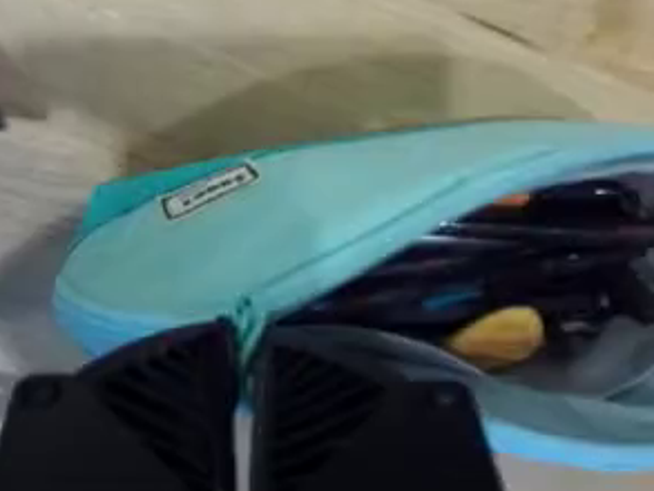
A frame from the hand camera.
Q: Give me the depth of the spot at pixel 304,355.
A: 171mm
Q: How far does the spot at pixel 367,152 lie from the point of view of this shot?
A: 230mm
Q: Estimate the camera's range to the spot at pixel 289,284.
A: 205mm
Q: From the camera's point of view, which is nearer: the spot at pixel 396,230 or the spot at pixel 623,32?
A: the spot at pixel 396,230
Q: Depth estimate for the spot at pixel 550,478, please.
A: 359mm
Q: Say the depth of the spot at pixel 333,90.
A: 312mm
